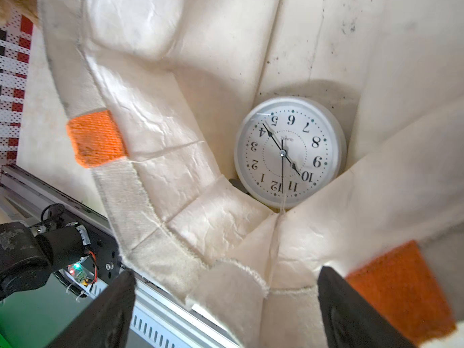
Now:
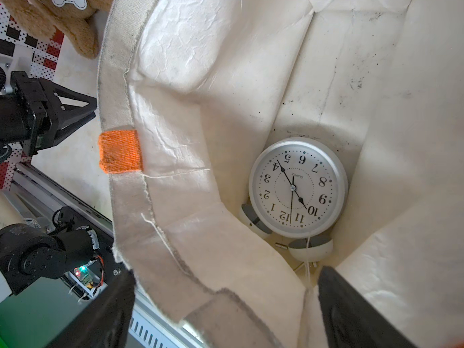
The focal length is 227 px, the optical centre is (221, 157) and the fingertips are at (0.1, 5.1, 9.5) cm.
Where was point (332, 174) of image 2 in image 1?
[326, 132]
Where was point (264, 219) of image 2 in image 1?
[254, 193]
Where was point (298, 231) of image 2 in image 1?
[292, 201]
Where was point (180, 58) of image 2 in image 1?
[138, 16]
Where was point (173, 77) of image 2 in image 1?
[136, 42]
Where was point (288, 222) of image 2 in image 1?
[280, 192]
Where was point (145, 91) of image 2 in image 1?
[108, 61]
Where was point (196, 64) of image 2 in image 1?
[160, 22]
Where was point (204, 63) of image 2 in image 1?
[169, 19]
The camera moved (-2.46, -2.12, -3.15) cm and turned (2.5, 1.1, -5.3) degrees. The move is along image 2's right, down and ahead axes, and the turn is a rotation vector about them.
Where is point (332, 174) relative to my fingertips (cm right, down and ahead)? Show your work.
Same point in image 1: (326, 132)
Lens distortion: small, but non-square pixels can throw off triangulation
Depth ≈ 24.5 cm
Right of the camera = (x − centre x) × depth / focal length = (332 − 221) × 24.5 / 227 = 12.0 cm
Down from the camera = (y − centre y) × depth / focal length = (174 − 157) × 24.5 / 227 = 1.8 cm
From the fingertips = (right, down, depth) − fingertips = (12.0, 1.8, 24.5) − (0.1, 5.1, 9.5) = (11.9, -3.3, 15.0) cm
Between the fingers? no
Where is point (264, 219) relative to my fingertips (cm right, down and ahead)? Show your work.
Same point in image 1: (254, 193)
Lens distortion: small
With the camera's turn undone = (254, 193) rotated by (-2.5, -1.1, 5.3) degrees = (246, 206)
Parallax in x = 246 − 264 = -18 px
Pixels from centre = 246 − 221 = 25 px
Depth = (focal length × move right − pixels from centre × move ahead) / parallax = (227 × (-2.46) − 25 × (-3.15)) / (-18) = (-558.42 − (-78.75)) / (-18) = -479.67 / (-18) = 26.6 cm
Right of the camera ≈ 5.0 cm
Down from the camera ≈ 6.8 cm
From the fingertips = (right, down, depth) − fingertips = (5.0, 6.8, 26.6) − (0.1, 5.1, 9.5) = (4.9, 1.7, 17.1) cm
Between the fingers? no
